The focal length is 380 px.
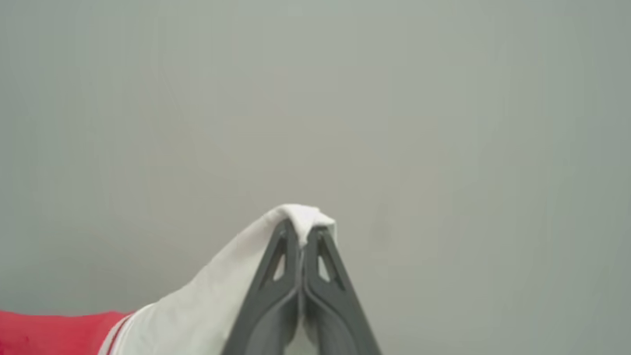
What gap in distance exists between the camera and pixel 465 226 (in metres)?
0.387

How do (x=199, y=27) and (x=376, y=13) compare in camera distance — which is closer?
(x=376, y=13)

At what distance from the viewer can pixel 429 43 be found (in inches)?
13.30

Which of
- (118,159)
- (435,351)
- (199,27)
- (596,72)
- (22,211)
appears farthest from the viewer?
(22,211)

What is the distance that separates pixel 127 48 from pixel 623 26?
1.493 ft

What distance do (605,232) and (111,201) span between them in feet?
1.826

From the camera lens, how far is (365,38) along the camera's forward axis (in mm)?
347

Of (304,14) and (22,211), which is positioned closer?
(304,14)

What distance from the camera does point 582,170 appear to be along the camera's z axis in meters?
0.342

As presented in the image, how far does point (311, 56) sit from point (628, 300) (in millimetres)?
371

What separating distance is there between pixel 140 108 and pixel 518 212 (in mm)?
425

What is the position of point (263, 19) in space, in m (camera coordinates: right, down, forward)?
(-0.050, -0.150, 0.366)

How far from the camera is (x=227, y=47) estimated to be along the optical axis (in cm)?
38.4

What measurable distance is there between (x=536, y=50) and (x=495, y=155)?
3.58 inches

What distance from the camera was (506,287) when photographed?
0.391 metres

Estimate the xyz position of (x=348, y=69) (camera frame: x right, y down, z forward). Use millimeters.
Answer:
(29, -98, 359)

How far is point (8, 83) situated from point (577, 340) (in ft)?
2.476

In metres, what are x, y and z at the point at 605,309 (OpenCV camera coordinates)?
(0.274, 0.125, 0.371)

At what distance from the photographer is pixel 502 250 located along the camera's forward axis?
38.3cm

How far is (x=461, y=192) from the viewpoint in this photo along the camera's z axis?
0.378 meters

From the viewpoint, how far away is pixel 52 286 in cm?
58.1

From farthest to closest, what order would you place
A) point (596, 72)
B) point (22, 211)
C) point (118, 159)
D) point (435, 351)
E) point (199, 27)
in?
point (22, 211) > point (118, 159) > point (435, 351) > point (199, 27) > point (596, 72)
